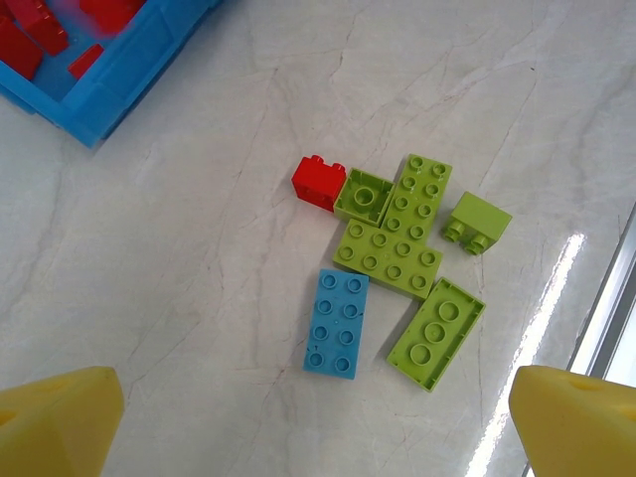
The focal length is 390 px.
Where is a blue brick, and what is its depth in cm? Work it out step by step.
Pixel: (341, 293)
Edges: (328, 375), (345, 272)
Span in the image = √((345 - 328)² + (375 - 272)²) = 104 px
True span ≈ 6.3 cm
Distance = focal length × true span / span in the image = 390 × 6.3 / 104 = 23.6 cm
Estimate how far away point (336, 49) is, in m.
0.321
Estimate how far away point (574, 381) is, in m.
0.081
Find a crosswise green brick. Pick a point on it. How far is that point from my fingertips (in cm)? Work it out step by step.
Where the fingertips would meet: pixel (315, 387), depth ≈ 9.3 cm
Crosswise green brick: pixel (420, 188), depth ≈ 26.8 cm
Ahead = object depth - fingertip depth = 26.8 - 9.3 = 17.5 cm
Right of the fingertips ≈ 7.4 cm
Down from the fingertips ≈ -7.1 cm
Straight-line distance = √(ahead² + right² + down²) = √(17.5² + 7.4² + (-7.1)²) = 20.3 cm
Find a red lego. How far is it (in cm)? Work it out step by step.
Pixel: (316, 181)
Edges: (295, 172), (339, 189)
Span in the image = √((339 - 295)² + (189 - 172)²) = 47 px
True span ≈ 3.2 cm
Distance = focal length × true span / span in the image = 390 × 3.2 / 47 = 26.6 cm
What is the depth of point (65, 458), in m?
0.074
